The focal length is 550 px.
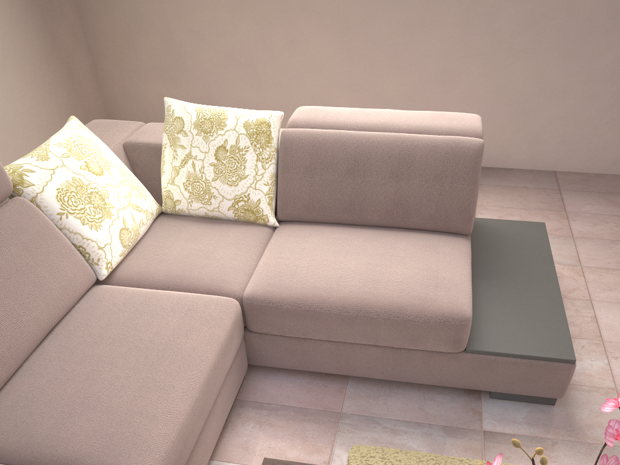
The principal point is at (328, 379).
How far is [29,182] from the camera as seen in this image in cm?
178

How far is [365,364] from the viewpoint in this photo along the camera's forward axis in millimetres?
1991

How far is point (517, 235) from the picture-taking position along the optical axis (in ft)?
8.03

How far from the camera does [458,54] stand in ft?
10.4

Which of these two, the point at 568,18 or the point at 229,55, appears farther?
the point at 229,55

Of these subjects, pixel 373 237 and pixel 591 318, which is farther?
pixel 591 318

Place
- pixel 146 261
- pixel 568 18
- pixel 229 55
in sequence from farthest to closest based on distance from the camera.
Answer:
pixel 229 55 > pixel 568 18 > pixel 146 261

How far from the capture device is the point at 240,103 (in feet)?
11.7

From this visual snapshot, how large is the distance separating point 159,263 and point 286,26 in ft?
6.86

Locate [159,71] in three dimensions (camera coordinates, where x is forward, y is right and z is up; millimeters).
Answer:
(3527, -1086, 1979)

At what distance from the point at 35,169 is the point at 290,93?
214cm

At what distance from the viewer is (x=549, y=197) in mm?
3238

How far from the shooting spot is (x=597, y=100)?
10.5 ft

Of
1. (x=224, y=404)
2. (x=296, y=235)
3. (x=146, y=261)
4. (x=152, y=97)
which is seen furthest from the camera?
(x=152, y=97)

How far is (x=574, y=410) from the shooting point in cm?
199

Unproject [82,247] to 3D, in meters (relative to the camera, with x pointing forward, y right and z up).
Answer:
(1.87, -0.84, 0.45)

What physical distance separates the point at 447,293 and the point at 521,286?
47 centimetres

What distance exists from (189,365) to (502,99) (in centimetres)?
275

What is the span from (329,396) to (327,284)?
0.42 m

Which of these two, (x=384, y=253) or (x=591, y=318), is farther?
(x=591, y=318)

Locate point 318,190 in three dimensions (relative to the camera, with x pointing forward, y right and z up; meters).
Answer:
(2.15, -0.04, 0.74)

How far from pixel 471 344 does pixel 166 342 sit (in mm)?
1014

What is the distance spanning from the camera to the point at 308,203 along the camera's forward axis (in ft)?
7.14
